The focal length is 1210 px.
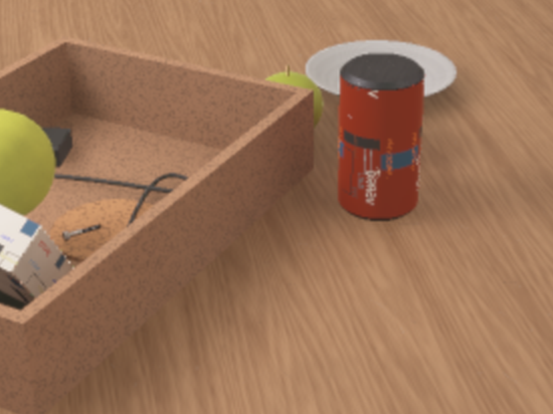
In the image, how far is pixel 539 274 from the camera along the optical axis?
0.901m

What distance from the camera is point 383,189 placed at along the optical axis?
3.123ft

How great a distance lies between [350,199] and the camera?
0.968 meters

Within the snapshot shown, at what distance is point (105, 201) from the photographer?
99.0cm

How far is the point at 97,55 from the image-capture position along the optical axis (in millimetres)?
1099

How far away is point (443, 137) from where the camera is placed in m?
1.100

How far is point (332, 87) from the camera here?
117.9cm
